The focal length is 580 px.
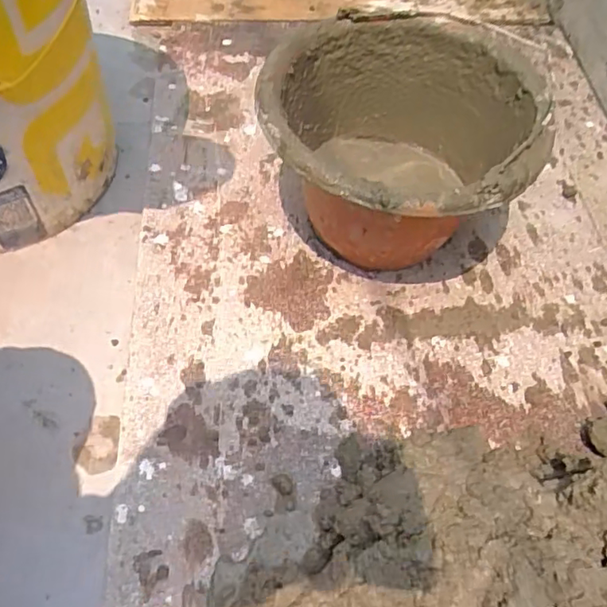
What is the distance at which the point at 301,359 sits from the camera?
550 millimetres

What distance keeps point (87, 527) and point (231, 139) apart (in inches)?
17.71

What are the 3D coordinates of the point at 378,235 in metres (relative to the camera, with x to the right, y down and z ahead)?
(0.068, -0.063, 0.530)

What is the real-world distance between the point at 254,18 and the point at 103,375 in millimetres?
601

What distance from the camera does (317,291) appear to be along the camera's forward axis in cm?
59.0

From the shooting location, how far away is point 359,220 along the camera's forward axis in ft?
1.74

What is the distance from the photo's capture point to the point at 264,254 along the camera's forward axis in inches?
24.04

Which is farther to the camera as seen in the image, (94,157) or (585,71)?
(585,71)

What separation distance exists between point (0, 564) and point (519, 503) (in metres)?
0.40

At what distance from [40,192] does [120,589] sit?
368 mm

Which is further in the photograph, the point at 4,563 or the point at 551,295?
the point at 551,295

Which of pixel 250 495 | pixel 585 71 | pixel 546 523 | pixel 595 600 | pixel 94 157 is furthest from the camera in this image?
pixel 585 71

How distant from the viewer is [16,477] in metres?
0.49

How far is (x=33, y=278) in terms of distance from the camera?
596mm

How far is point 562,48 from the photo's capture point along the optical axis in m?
0.85

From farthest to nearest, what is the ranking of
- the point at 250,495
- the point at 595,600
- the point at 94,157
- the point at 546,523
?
the point at 94,157, the point at 250,495, the point at 546,523, the point at 595,600

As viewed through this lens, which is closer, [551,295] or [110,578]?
[110,578]

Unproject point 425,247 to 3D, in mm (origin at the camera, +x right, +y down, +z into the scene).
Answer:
(121, -56, 578)

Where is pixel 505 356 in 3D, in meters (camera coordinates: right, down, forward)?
(0.195, 0.051, 0.561)

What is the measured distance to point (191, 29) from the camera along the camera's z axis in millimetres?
797

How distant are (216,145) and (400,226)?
0.944 ft

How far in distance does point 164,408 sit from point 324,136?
329 mm

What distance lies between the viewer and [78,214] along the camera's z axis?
0.63 m
